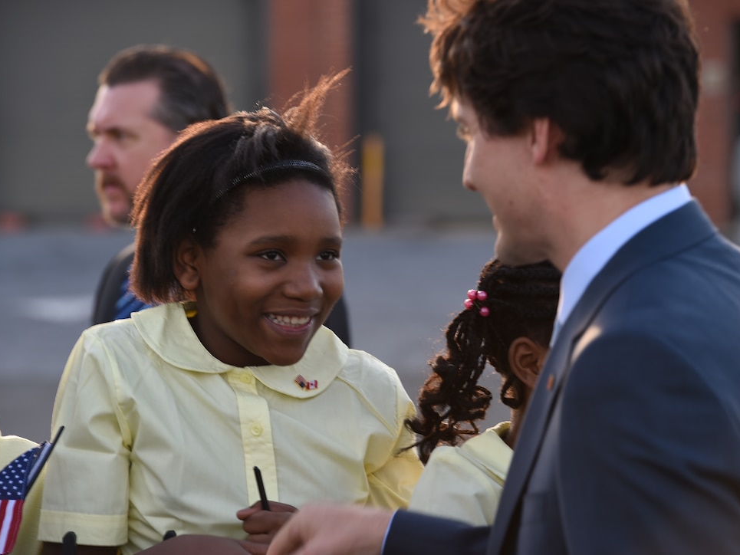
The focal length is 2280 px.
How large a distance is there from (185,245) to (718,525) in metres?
2.30

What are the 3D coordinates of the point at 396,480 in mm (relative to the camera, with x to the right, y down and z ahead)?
(61, 463, 5199)

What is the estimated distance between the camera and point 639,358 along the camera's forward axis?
317cm

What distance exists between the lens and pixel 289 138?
5364 mm

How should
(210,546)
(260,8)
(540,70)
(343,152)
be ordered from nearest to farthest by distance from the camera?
1. (540,70)
2. (210,546)
3. (343,152)
4. (260,8)

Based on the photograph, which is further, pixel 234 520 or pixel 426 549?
pixel 234 520

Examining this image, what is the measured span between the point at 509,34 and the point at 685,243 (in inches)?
17.3

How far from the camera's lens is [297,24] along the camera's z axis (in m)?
32.6

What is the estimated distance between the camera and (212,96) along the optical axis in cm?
777

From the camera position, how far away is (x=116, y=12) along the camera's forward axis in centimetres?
3463

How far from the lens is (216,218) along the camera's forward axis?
16.9 ft

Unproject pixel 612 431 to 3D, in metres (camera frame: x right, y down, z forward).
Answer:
(0.34, 0.21, 3.17)

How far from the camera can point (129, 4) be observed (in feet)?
114

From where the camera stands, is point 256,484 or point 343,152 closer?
point 256,484

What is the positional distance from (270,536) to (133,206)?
51.4 inches

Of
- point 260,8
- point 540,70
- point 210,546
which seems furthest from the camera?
point 260,8

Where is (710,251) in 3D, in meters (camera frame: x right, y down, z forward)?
(0.53, -0.04, 3.56)

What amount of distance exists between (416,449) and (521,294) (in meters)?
0.49

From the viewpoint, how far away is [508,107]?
3.71 meters

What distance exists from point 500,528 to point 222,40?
3065 cm

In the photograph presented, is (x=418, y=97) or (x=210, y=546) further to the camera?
(x=418, y=97)

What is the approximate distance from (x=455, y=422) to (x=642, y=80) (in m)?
1.93

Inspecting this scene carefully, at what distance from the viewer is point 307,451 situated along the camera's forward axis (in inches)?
195
